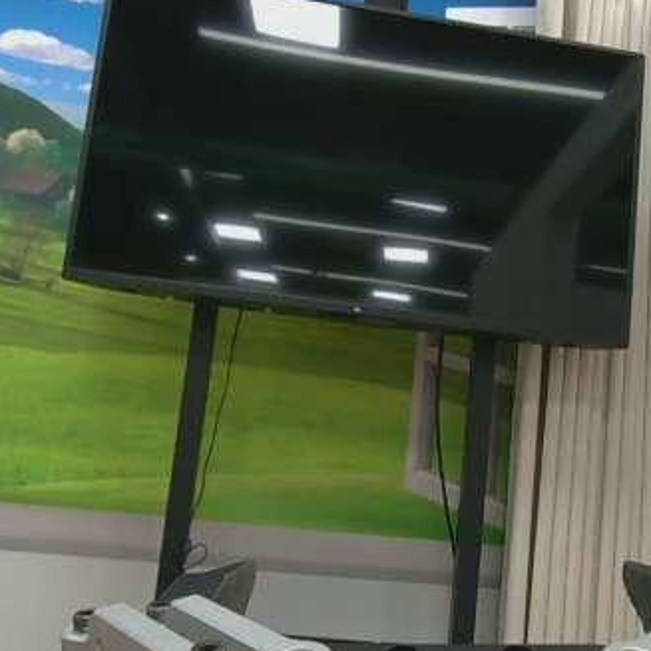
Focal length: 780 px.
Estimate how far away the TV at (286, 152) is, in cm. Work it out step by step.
Physical size ≈ 93.5 cm
Opposite edges: (88, 121), (633, 208)
Apparent size = √((633 − 88)² + (208 − 121)²) = 552 px
Depth = focal length × physical size ÷ apparent size = 780 × 93.5 ÷ 552 = 132.1 cm
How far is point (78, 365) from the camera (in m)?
1.442
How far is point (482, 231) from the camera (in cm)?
134.1
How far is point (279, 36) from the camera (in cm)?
132.0
